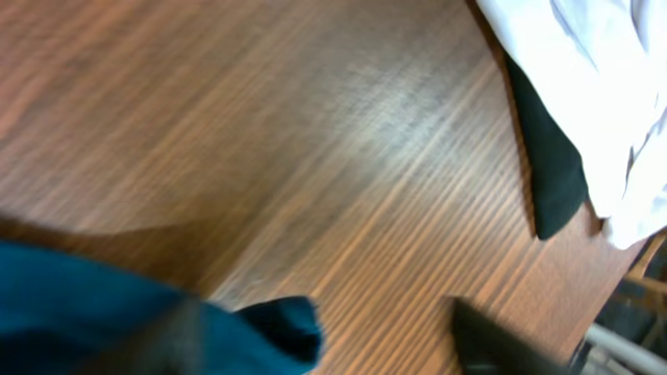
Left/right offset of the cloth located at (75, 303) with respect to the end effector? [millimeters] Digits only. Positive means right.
-79
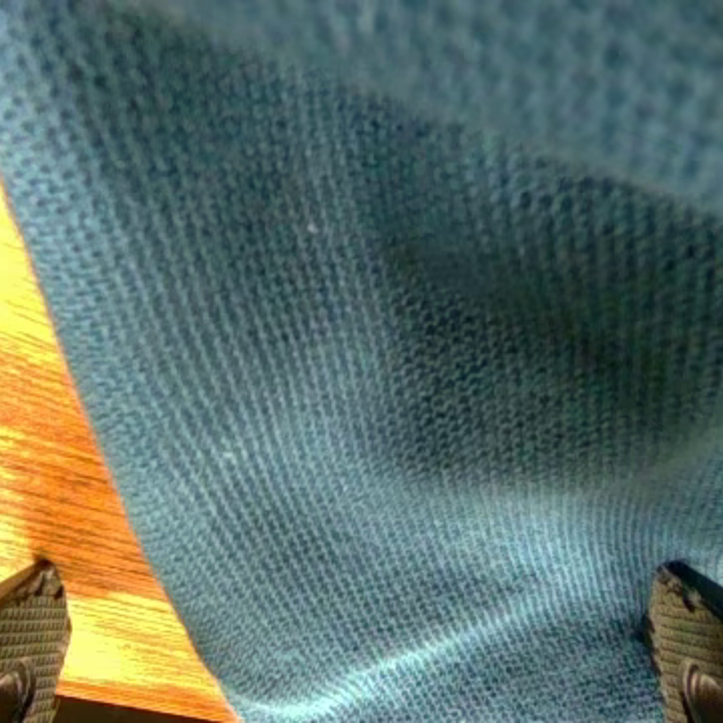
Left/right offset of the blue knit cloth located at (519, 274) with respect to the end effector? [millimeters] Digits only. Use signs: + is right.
+16
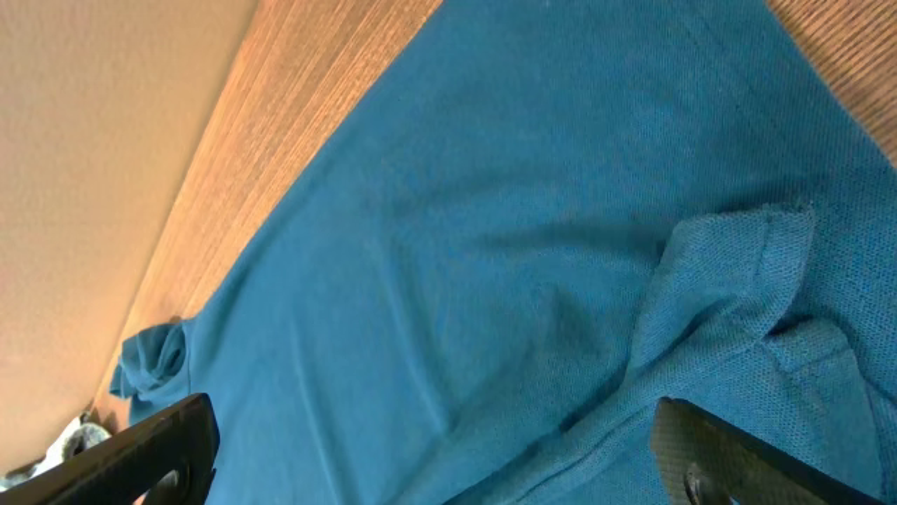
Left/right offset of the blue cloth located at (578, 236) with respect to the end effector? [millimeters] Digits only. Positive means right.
+58
